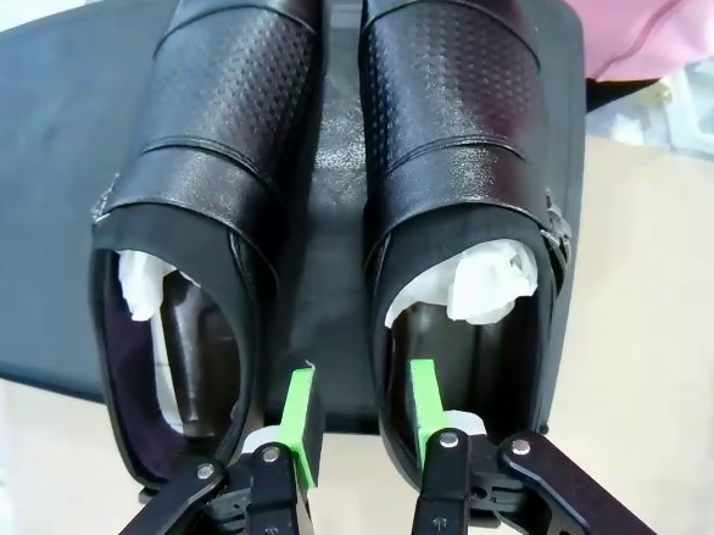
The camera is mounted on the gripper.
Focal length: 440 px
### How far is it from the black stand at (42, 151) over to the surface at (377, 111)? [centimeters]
approx. 21.1 centimetres

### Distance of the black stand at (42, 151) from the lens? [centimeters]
approx. 22.0 centimetres

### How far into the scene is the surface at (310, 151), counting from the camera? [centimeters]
approx. 20.0 centimetres

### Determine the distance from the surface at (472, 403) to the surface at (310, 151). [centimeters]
approx. 13.9 centimetres

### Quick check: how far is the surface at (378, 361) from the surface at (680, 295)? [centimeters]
approx. 30.3 centimetres

